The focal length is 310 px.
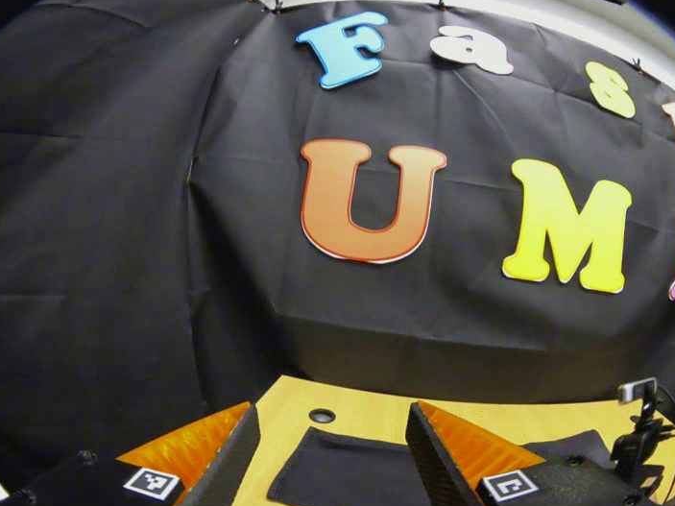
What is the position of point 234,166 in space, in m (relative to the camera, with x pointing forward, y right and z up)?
(0.650, -0.232, 0.227)

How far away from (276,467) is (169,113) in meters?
0.807

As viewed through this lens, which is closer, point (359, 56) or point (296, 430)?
point (296, 430)

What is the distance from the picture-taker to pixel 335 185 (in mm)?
649

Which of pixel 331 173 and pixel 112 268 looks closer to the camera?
pixel 112 268

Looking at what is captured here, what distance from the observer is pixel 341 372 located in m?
0.665

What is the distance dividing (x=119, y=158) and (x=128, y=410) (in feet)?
2.064

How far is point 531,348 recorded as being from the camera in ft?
1.847

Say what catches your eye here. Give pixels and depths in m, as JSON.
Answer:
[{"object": "jeans", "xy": [345, 478], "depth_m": 0.333}]

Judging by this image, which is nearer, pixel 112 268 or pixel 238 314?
pixel 112 268

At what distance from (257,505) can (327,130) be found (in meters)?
0.806

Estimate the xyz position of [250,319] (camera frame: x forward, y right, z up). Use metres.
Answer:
(0.691, -0.208, -0.175)

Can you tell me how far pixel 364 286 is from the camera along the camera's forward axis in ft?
2.082

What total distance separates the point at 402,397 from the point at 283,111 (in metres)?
0.825

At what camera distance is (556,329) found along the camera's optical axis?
552 mm

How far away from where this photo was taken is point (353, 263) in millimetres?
639

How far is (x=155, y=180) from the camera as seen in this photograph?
22.37 inches

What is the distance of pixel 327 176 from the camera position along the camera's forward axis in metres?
0.652
